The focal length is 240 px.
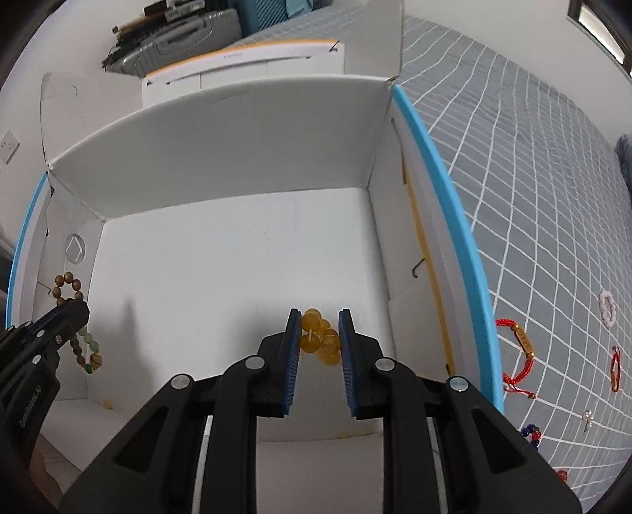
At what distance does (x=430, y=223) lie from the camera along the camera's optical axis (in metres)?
0.107

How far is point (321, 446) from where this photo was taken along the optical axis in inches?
5.62

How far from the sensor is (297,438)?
0.147 metres

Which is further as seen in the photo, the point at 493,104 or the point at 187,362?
the point at 493,104

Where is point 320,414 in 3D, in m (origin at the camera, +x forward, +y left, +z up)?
(0.155, 0.001, -0.117)

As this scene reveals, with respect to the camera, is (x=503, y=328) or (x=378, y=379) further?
(x=503, y=328)

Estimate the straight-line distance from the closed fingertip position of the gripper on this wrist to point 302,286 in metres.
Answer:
0.067

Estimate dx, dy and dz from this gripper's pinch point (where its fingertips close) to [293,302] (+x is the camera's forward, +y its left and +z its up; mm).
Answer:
(58, 24, 2)

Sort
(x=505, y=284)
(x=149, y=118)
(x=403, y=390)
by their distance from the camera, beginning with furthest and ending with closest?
(x=505, y=284), (x=149, y=118), (x=403, y=390)

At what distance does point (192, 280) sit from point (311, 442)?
0.165m

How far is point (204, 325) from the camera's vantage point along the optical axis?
0.581 feet

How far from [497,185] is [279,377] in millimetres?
340

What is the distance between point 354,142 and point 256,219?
0.109m

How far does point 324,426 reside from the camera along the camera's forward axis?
0.151 metres

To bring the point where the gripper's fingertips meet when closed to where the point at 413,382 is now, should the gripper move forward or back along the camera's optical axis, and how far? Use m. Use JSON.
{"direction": "back", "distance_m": 0.064}

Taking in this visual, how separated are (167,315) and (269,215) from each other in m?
0.130

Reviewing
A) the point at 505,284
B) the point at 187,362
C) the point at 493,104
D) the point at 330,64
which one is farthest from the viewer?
the point at 493,104

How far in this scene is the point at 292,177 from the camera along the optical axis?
0.207 metres

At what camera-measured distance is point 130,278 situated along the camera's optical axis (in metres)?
0.189

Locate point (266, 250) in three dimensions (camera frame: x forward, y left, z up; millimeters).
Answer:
(203, 48, 7)

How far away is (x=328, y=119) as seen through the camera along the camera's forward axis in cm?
15.3

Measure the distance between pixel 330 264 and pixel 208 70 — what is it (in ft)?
1.153

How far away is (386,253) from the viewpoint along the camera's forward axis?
0.614 feet

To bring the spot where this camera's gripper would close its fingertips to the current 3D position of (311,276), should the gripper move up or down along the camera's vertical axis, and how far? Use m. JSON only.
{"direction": "up", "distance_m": 0.022}

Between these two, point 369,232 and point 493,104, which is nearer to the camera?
point 369,232

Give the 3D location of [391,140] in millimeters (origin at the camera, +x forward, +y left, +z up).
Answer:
(146, -46, 79)

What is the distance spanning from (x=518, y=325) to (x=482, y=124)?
364 mm
